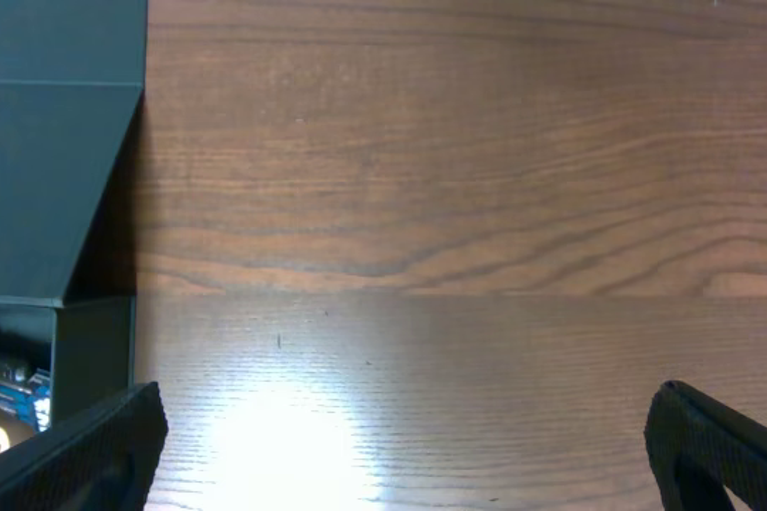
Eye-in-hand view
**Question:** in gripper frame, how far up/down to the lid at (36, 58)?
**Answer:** Move the gripper 6.1cm up.

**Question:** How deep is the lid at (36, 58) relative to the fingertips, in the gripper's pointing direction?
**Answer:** It's 32.8cm.

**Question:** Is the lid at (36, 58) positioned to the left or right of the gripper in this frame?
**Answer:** Pretty sure it's left.

